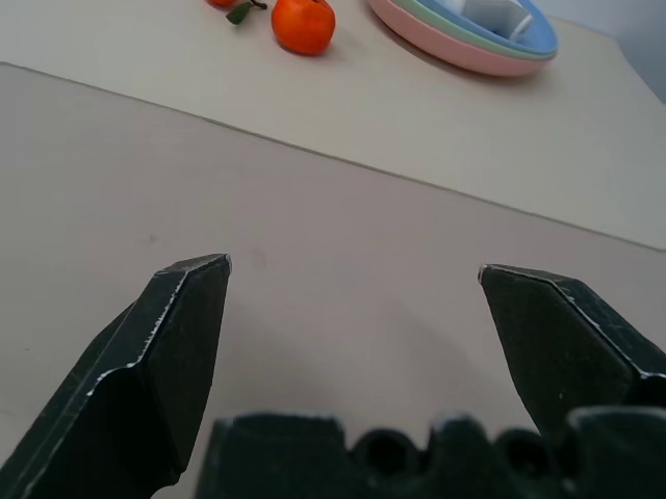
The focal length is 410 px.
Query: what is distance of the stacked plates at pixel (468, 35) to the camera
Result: Measured from the camera, the stacked plates at pixel (468, 35) are 12.4 in away.
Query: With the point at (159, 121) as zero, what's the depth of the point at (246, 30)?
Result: The point at (246, 30) sits deeper in the scene than the point at (159, 121), by 3.4 in.
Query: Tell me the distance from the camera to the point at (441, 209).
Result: The estimated depth of the point at (441, 209) from the camera is 9.1 in.
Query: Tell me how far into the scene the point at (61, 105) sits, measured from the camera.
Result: Looking through the camera, the point at (61, 105) is about 7.7 in away.
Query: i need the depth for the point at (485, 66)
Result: Measured from the camera, the point at (485, 66) is 13.0 in away.
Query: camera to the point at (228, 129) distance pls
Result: The estimated depth of the point at (228, 129) from the camera is 8.7 in.
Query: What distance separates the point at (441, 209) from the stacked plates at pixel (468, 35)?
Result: Taking depth into account, the point at (441, 209) and the stacked plates at pixel (468, 35) are 6.6 in apart.
